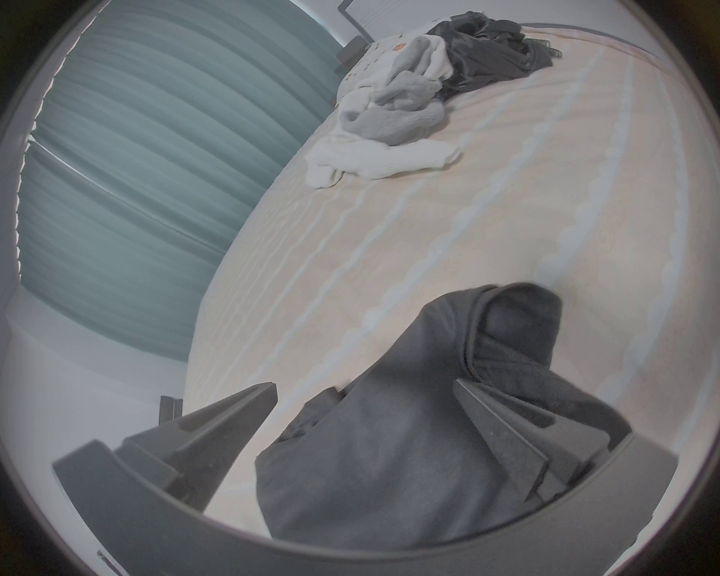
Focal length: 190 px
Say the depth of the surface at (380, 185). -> about 238 mm
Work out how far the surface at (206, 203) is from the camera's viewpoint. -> about 1067 mm
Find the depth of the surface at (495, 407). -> about 57 mm
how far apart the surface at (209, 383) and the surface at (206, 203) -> about 1245 mm
